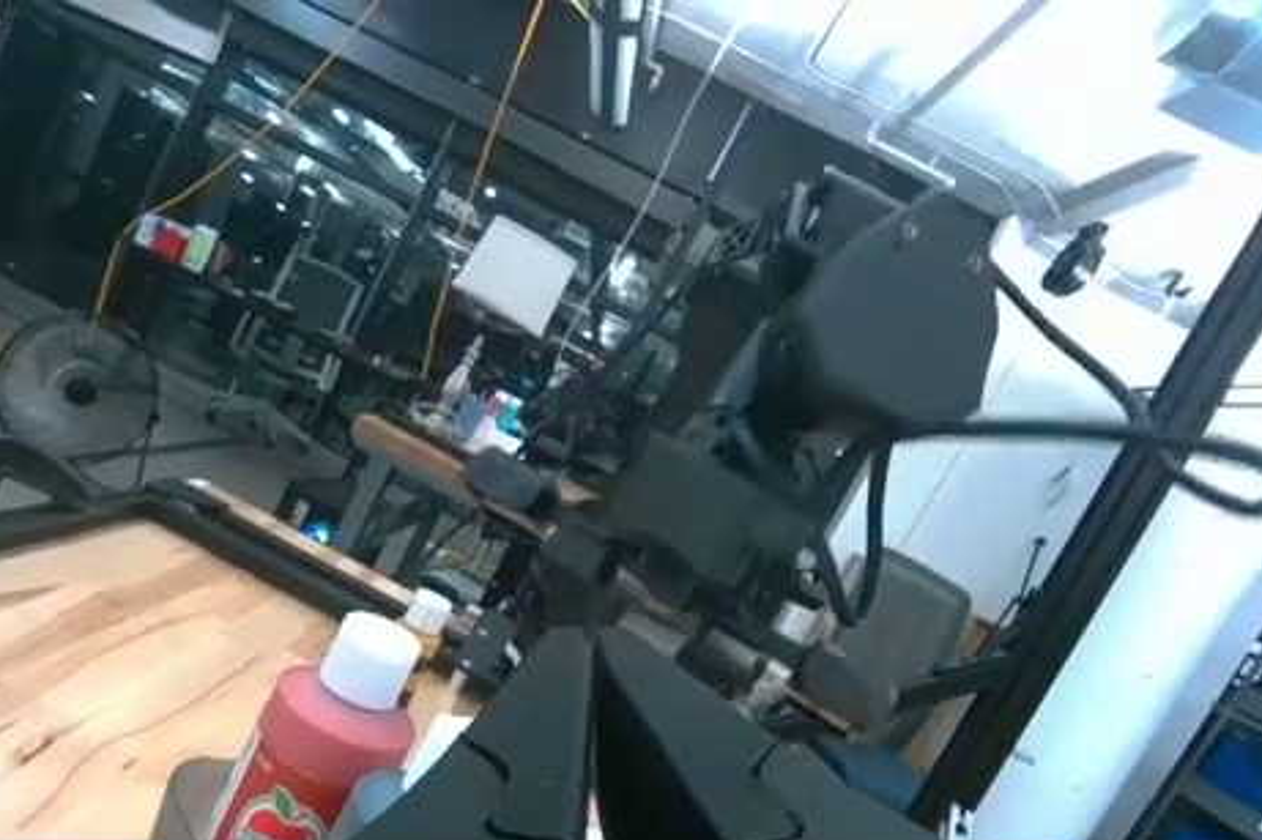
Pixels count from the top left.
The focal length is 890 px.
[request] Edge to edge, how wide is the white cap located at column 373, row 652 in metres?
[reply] 0.025
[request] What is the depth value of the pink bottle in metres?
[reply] 0.263
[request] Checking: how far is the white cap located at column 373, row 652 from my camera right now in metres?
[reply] 0.276
